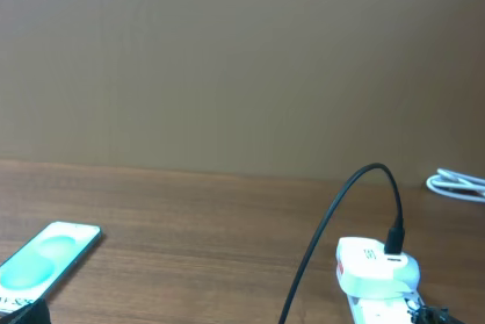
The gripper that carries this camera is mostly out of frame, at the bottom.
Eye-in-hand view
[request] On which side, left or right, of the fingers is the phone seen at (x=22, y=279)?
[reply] Left.
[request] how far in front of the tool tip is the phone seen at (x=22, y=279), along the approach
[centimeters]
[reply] 22 centimeters.
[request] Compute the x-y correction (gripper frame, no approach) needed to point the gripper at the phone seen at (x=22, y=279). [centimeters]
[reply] Left: 21 centimeters, down: 16 centimeters.
